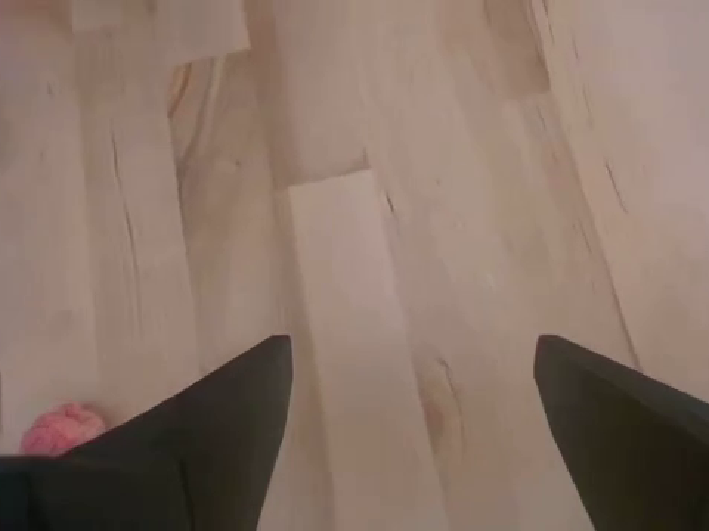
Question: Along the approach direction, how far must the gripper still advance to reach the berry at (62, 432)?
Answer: 6.0 cm

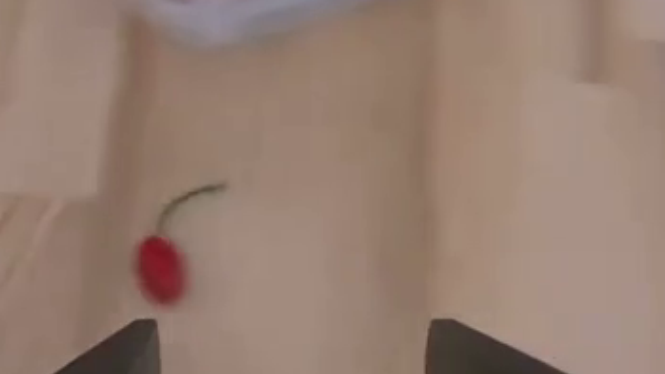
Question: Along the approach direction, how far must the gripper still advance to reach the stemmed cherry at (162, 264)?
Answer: 11.6 cm

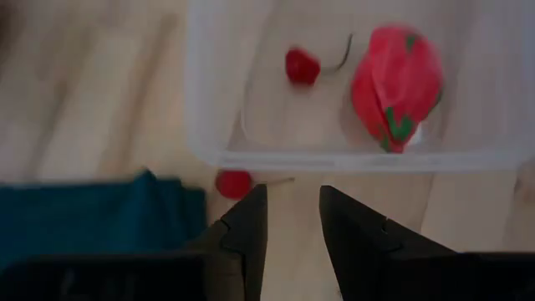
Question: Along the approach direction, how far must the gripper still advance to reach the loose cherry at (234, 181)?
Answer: 7.1 cm

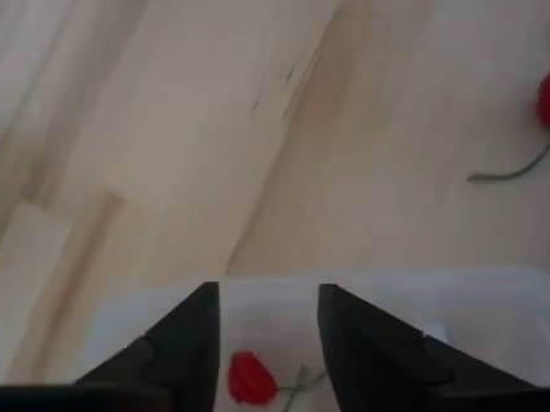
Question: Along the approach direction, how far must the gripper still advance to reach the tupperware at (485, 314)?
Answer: 5.7 cm

